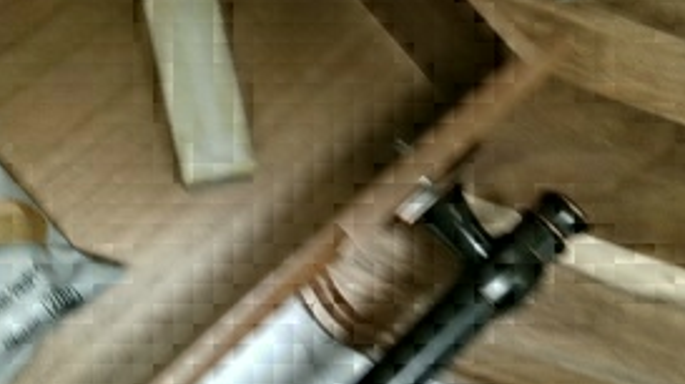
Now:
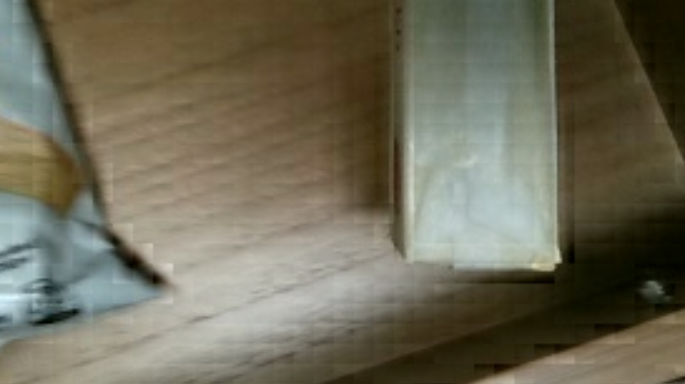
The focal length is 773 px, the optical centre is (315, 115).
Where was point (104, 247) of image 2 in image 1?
[76, 256]
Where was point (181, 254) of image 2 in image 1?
[127, 242]
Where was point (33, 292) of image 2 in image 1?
[46, 298]
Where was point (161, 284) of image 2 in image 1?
[122, 265]
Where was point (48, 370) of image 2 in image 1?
[69, 347]
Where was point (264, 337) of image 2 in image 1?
[201, 269]
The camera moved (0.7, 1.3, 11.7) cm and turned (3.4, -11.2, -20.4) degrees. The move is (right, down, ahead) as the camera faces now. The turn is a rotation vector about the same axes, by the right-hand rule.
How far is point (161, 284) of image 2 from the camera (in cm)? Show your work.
Match in image 1: (122, 265)
Lens distortion: small
Without the rotation = (122, 265) rotated by (-3.4, 11.2, 20.4) degrees = (226, 257)
Disparity in x = 226 - 161 = 65 px
Pixels from centre = 226 - 315 = -89 px
Depth = (focal length * move right - pixels from centre * move ahead) / disparity = (773 * 0.7 - (-89) * 11.7) / 65 = (541.1 - (-1041.3)) / 65 = 1582.4 / 65 = 24.3 cm
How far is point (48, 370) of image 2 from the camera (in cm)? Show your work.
Match in image 1: (69, 347)
Lens distortion: small
Without the rotation = (69, 347) rotated by (-3.4, 11.2, 20.4) degrees = (152, 312)
Disparity in x = 152 - 48 = 104 px
Pixels from centre = 152 - 315 = -163 px
Depth = (focal length * move right - pixels from centre * move ahead) / disparity = (773 * 0.7 - (-163) * 11.7) / 104 = (541.1 - (-1907.1)) / 104 = 2448.2 / 104 = 23.5 cm
